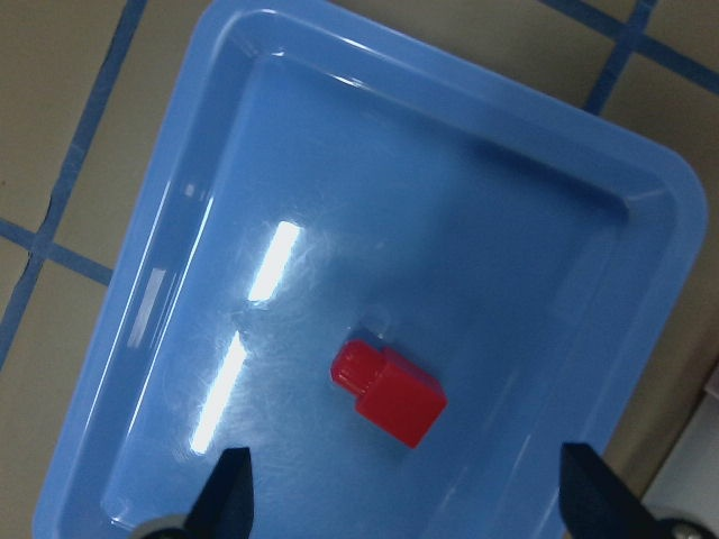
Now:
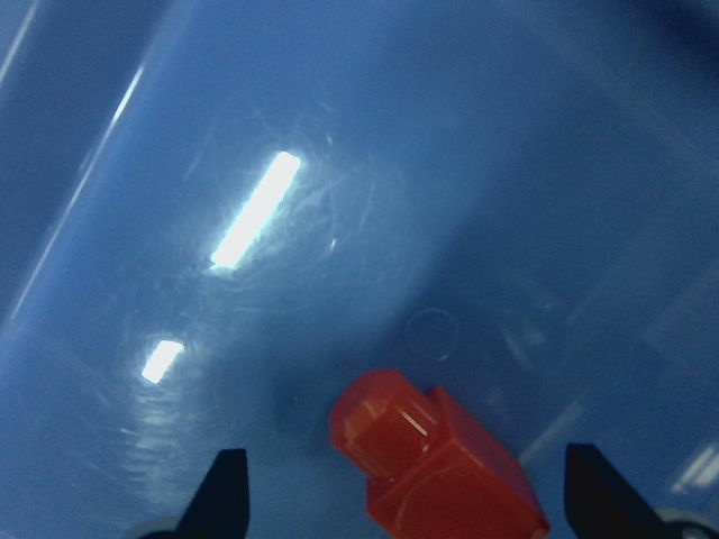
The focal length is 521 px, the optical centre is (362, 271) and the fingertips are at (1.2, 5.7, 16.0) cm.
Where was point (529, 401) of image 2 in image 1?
[439, 345]
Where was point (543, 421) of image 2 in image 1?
[452, 351]
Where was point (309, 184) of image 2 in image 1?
[297, 253]
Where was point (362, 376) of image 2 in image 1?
[344, 348]
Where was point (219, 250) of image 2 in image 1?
[257, 295]
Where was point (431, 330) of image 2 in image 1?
[377, 318]
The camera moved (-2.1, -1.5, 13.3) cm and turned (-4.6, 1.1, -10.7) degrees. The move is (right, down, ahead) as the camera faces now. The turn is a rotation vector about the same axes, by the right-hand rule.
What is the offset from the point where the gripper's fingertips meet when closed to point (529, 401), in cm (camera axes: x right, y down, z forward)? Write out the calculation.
Match in image 1: (439, 345)
Lens distortion: small
With the camera's turn undone = (439, 345) rotated by (4.6, -1.1, 10.7) degrees = (417, 315)
Disparity in x = 417 − 529 = -112 px
Pixels from centre = 417 − 362 = 55 px
Depth = (focal length × move right − pixels from centre × move ahead) ÷ disparity = (521 × (-2.1) − 55 × 13.3) ÷ (-112) = (-1094.1 − 731.5) ÷ (-112) = -1825.6 ÷ (-112) = 16.3 cm
Right of the camera = (x − centre x) × depth ÷ focal length = (529 − 362) × 16.3 ÷ 521 = 5.2 cm
Down from the camera = (y − centre y) × depth ÷ focal length = (401 − 271) × 16.3 ÷ 521 = 4.1 cm
From the fingertips = (right, down, depth) − fingertips = (5.2, 4.1, 16.3) − (1.2, 5.7, 16.0) = (4.0, -1.6, 0.3) cm
Between the fingers? maybe
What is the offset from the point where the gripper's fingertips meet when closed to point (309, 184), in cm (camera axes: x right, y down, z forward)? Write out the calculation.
Match in image 1: (297, 253)
Lens distortion: small
With the camera's turn undone = (297, 253) rotated by (4.6, -1.1, 10.7) degrees = (295, 198)
Disparity in x = 295 − 309 = -14 px
Pixels from centre = 295 − 362 = -67 px
Depth = (focal length × move right − pixels from centre × move ahead) ÷ disparity = (521 × (-2.1) − (-67) × 13.3) ÷ (-14) = (-1094.1 − (-891.1)) ÷ (-14) = -203 ÷ (-14) = 14.5 cm
Right of the camera = (x − centre x) × depth ÷ focal length = (309 − 362) × 14.5 ÷ 521 = -1.5 cm
Down from the camera = (y − centre y) × depth ÷ focal length = (184 − 271) × 14.5 ÷ 521 = -2.4 cm
From the fingertips = (right, down, depth) − fingertips = (-1.5, -2.4, 14.5) − (1.2, 5.7, 16.0) = (-2.7, -8.1, -1.5) cm
Between the fingers? no
